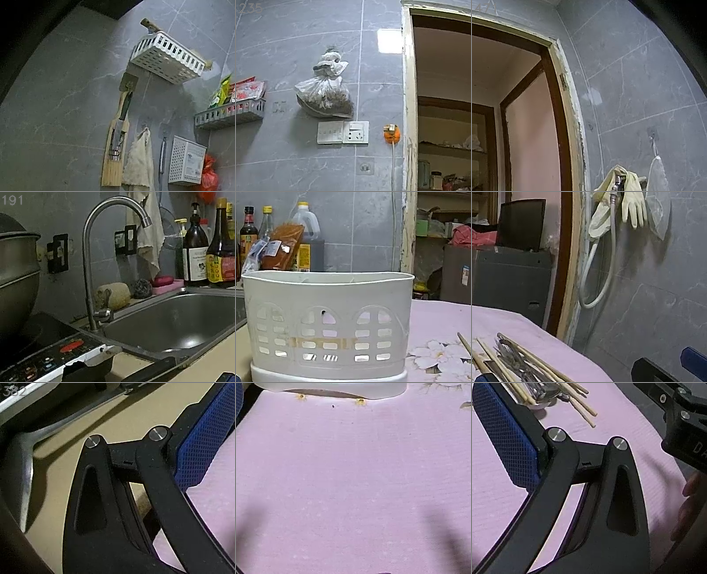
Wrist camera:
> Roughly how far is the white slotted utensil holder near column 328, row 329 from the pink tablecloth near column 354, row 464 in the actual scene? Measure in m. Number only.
0.131
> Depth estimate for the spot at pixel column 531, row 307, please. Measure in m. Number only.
1.226
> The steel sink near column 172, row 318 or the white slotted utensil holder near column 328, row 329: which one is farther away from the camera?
steel sink
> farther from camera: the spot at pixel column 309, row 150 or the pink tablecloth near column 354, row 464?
spot at pixel column 309, row 150
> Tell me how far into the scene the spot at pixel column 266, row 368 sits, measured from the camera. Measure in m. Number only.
0.292
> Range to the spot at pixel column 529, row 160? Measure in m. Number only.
1.334
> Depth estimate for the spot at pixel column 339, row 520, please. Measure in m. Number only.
0.132
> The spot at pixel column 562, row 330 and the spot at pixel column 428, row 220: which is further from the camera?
spot at pixel column 428, row 220
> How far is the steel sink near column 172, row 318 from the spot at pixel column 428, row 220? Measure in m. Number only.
1.856
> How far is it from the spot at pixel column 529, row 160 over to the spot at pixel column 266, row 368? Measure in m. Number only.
1.893
